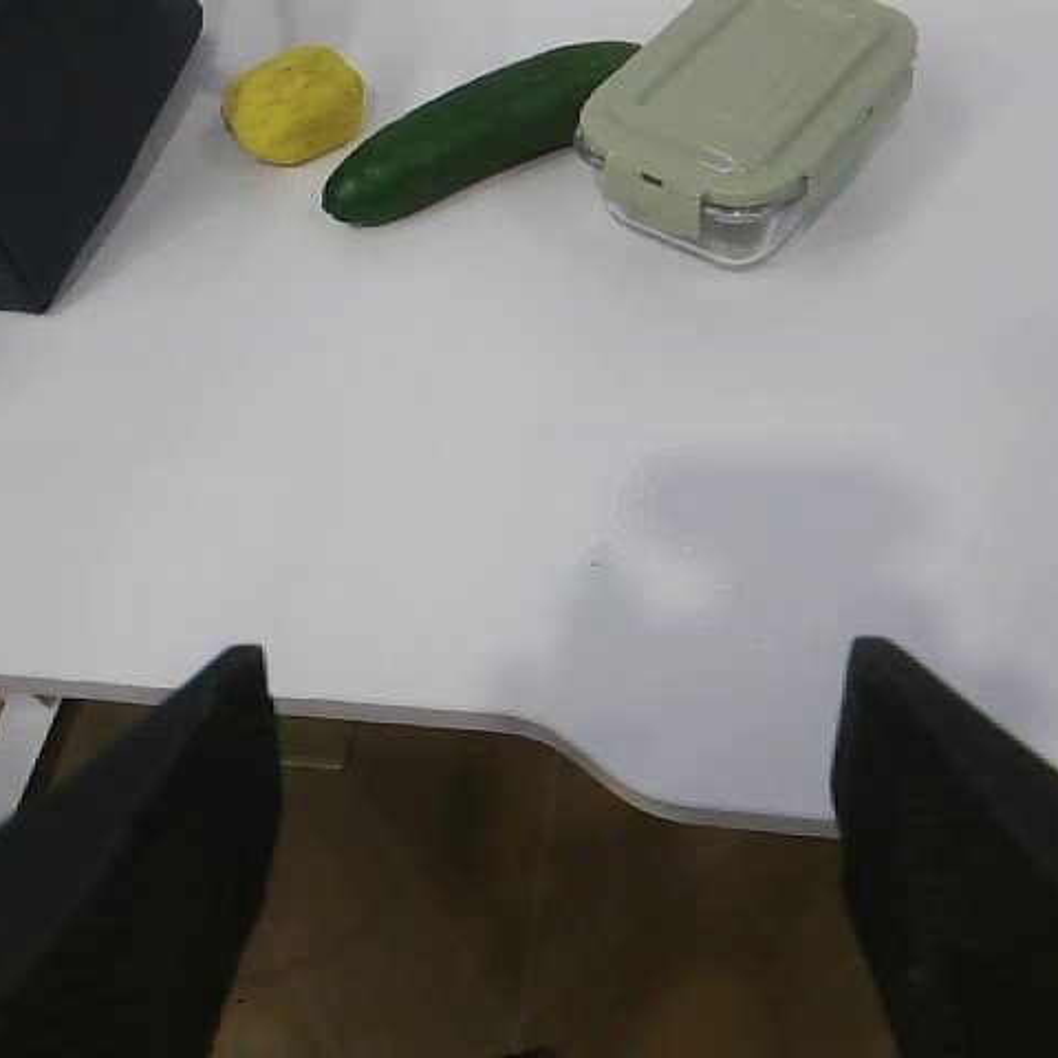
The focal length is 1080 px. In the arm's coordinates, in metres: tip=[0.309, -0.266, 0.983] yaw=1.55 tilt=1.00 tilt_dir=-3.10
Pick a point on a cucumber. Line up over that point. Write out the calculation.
Cucumber: at (479, 131)
Where the gripper would land: (617, 999)
Error right in the picture ≈ -0.045 m
Error up in the picture ≈ 0.355 m
Picture right, in the arm's axes = (cos(yaw), sin(yaw)) = (cos(1.55), sin(1.55)) = (0.021, 1.000)
Picture up, in the arm's axes = (-sin(yaw), cos(yaw)) = (-1.000, 0.021)
Move = error right × picture right + error up × picture up = -0.045 × (0.021, 1.000) + 0.355 × (-1.000, 0.021) = (-0.356, -0.038) m
Goal = tip + move = (0.309, -0.266) + (-0.356, -0.038) = (-0.047, -0.304) m
Distance to move = √((-0.356)² + (-0.038)²) = 0.358 m
Lined up to begin with (within 0.02 m)? 0.358 ≥ 0.02, so no
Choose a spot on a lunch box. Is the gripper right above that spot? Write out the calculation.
Lunch box: at (748, 122)
Where the gripper would land: (617, 999)
Error right in the picture ≈ 0.068 m
Error up in the picture ≈ 0.311 m
Picture right, in the arm's axes = (cos(yaw), sin(yaw)) = (cos(1.55), sin(1.55)) = (0.021, 1.000)
Picture up, in the arm's axes = (-sin(yaw), cos(yaw)) = (-1.000, 0.021)
Move = error right × picture right + error up × picture up = 0.068 × (0.021, 1.000) + 0.311 × (-1.000, 0.021) = (-0.310, 0.075) m
Goal = tip + move = (0.309, -0.266) + (-0.310, 0.075) = (-0.001, -0.191) m
Distance to move = √((-0.310)² + 0.075²) = 0.319 m
Lined up (within 0.02 m)? 0.319 ≥ 0.02, so no
